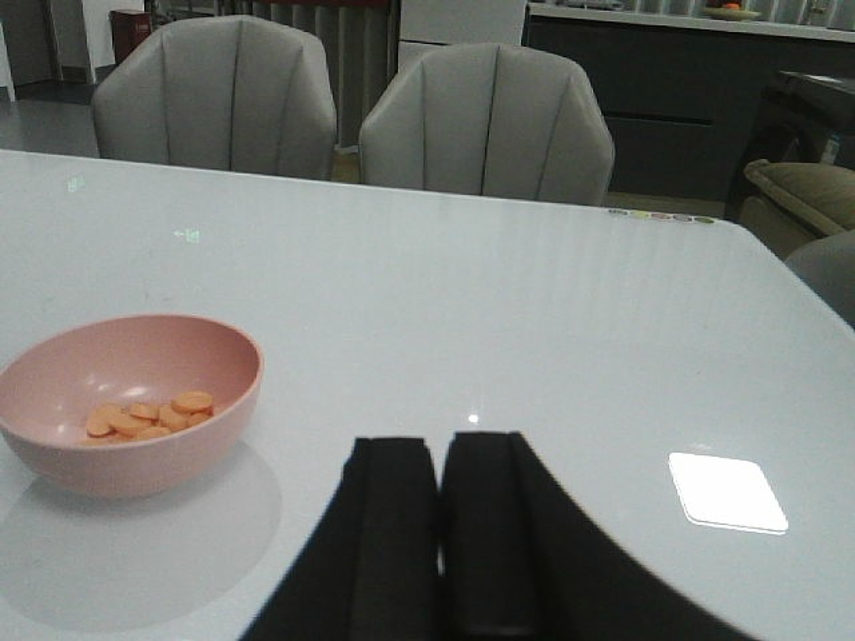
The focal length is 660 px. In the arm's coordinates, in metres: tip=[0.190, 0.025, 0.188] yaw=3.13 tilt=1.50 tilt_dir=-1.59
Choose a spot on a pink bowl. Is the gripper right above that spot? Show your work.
Pink bowl: at (131, 359)
Going straight down, the gripper lands at: (440, 485)
Gap right in the picture ≈ -0.183 m
Gap up in the picture ≈ 0.265 m
Picture right, in the arm's axes = (cos(yaw), sin(yaw)) = (cos(3.13), sin(3.13)) = (-1.000, 0.012)
Picture up, in the arm's axes = (-sin(yaw), cos(yaw)) = (-0.012, -1.000)
Move = gap right × picture right + gap up × picture up = -0.183 × (-1.000, 0.012) + 0.265 × (-0.012, -1.000) = (0.180, -0.267) m
Target = tip + move = (0.190, 0.025) + (0.180, -0.267) = (0.370, -0.242) m
Length of the move = √(0.180² + (-0.267)²) = 0.322 m
Lined up (within 0.02 m)? 0.322 ≥ 0.02, so no
